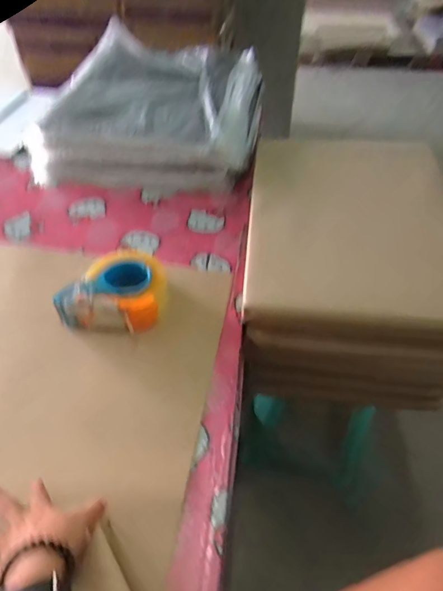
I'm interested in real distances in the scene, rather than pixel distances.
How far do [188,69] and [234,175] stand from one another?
1.297 ft

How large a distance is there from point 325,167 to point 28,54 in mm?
1511

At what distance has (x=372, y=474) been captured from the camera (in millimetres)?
1246

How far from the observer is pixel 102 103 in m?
0.91

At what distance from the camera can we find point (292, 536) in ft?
3.90

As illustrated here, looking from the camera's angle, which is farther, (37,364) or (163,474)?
(37,364)

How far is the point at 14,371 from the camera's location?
0.58 meters

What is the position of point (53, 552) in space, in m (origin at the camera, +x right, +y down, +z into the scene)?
(-0.140, 0.214, 0.327)

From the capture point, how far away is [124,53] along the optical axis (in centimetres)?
100.9

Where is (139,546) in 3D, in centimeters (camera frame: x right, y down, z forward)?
(-8.9, 27.4, 42.7)

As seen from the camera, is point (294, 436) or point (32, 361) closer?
point (32, 361)

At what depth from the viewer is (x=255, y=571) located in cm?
111.7

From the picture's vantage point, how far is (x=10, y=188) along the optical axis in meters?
0.88

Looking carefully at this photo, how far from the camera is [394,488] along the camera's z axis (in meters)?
1.24

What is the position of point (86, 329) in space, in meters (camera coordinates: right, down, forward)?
(-0.212, 0.053, 0.613)

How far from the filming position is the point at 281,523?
3.945 feet

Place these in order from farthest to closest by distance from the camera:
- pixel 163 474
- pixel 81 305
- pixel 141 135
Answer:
1. pixel 141 135
2. pixel 81 305
3. pixel 163 474

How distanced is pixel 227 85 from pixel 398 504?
4.320ft

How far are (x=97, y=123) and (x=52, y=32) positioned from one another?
1.25 metres

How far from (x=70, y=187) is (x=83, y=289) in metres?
0.39

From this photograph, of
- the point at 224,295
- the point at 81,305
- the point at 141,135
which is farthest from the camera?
the point at 141,135

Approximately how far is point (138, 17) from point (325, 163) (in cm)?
116.3

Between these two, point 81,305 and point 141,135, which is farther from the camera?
point 141,135
